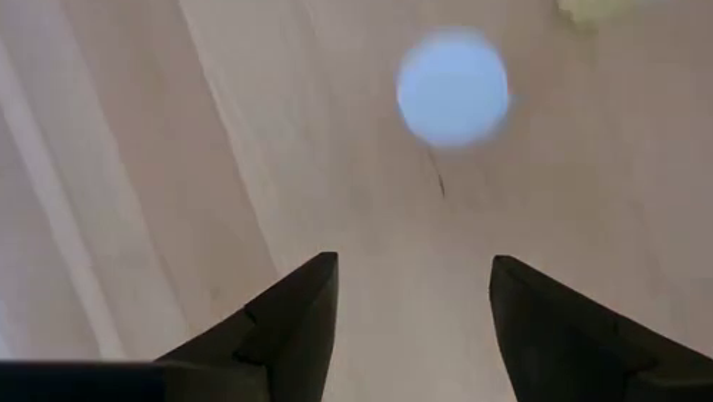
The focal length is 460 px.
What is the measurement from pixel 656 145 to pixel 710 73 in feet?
0.096

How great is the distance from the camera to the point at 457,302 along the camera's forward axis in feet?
0.593

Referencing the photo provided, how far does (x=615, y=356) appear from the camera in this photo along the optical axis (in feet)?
0.196

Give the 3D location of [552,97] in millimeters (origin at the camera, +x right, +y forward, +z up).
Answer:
(71, 163, 37)

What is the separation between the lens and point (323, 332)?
8.9cm

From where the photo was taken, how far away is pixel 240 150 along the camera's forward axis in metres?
0.188

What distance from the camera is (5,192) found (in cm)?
21.1

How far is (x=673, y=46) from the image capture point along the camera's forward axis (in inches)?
6.03

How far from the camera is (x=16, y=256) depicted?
0.215 m

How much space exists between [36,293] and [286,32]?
0.543ft

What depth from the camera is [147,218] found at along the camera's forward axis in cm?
20.0

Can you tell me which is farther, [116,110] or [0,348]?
[0,348]

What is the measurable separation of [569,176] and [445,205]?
4.6 centimetres

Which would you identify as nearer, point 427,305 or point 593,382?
point 593,382

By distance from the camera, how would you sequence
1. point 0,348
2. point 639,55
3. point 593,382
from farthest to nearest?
point 0,348 > point 639,55 > point 593,382

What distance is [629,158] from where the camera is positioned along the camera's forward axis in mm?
161

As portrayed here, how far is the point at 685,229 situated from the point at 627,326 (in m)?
0.121

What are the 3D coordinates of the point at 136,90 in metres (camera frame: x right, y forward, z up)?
(-0.090, 0.192, 0.045)

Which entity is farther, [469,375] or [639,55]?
[469,375]

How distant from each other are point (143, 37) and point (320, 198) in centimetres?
9.6

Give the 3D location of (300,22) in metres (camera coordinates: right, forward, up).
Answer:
(-0.021, 0.175, 0.068)

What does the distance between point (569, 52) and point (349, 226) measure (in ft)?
0.338

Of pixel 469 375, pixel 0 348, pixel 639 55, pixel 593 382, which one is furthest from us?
pixel 0 348
